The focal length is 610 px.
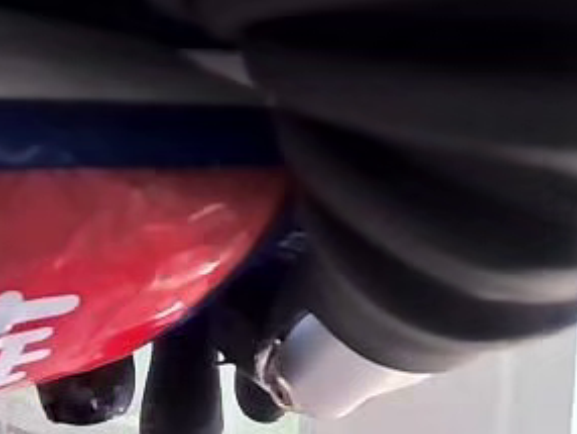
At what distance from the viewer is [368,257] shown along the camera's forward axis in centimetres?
8.8

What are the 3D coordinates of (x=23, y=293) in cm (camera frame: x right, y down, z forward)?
(-3.8, 1.1, 8.4)

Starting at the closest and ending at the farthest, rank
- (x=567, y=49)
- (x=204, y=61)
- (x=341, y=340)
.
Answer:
(x=567, y=49)
(x=204, y=61)
(x=341, y=340)

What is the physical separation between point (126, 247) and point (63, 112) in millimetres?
19

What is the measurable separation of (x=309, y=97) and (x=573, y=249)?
0.113ft

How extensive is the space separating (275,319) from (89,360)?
0.046 metres

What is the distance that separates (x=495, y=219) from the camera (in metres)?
0.075

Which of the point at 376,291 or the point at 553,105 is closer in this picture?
the point at 553,105

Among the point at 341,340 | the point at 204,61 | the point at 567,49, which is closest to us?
the point at 567,49

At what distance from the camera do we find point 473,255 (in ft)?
0.258

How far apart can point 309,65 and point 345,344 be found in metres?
0.056

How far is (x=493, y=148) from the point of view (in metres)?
0.068

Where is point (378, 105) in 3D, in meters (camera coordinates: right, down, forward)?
(0.009, -0.011, 0.071)

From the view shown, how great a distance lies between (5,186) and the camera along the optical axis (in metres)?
0.077

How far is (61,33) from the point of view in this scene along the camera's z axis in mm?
77

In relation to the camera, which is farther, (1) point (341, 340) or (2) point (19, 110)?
(1) point (341, 340)

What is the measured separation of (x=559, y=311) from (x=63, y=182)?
0.222 feet

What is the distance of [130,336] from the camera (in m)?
0.094

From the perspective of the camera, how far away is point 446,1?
2.57 inches

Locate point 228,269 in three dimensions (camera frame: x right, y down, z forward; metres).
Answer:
(-0.009, 0.008, 0.095)

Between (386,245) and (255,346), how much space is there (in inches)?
2.92

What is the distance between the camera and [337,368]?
12.1 cm

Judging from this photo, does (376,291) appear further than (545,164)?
Yes
